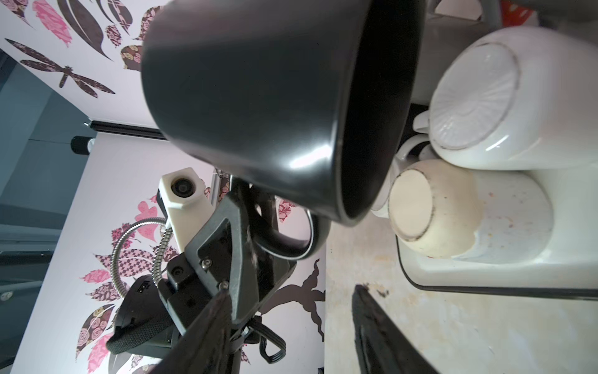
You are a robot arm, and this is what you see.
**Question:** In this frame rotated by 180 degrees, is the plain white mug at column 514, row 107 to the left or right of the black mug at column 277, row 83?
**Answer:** left

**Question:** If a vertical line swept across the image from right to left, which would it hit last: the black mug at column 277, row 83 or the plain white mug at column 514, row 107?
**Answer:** the black mug

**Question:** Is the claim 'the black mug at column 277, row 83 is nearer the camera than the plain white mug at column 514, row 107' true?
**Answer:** yes

